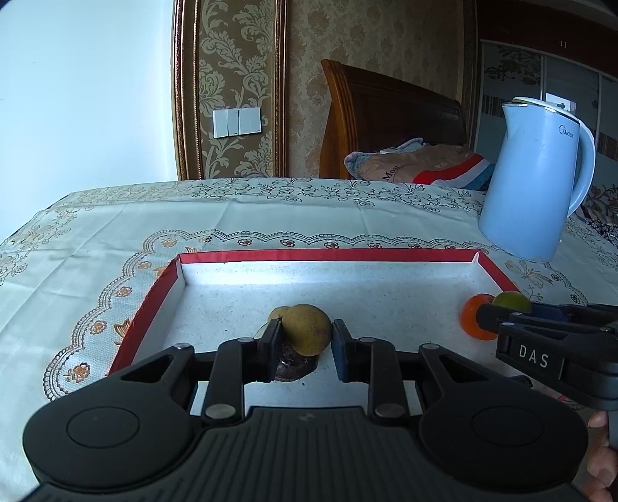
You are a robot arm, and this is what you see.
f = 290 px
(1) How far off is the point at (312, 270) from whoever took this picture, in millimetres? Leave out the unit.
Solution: 272
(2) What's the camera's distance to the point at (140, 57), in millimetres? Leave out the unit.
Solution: 577
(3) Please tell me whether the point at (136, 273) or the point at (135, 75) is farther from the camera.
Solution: point at (135, 75)
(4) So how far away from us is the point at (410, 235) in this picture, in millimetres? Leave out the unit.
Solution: 380
